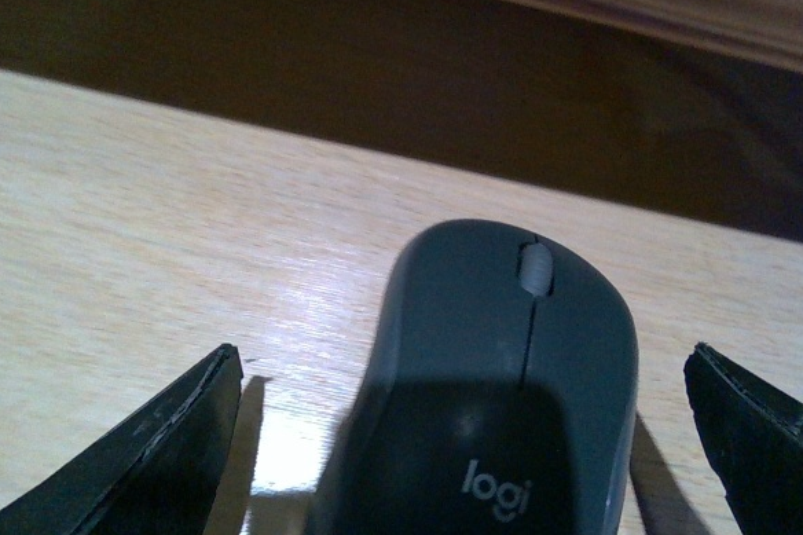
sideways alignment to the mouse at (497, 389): 0.6 centimeters to the right.
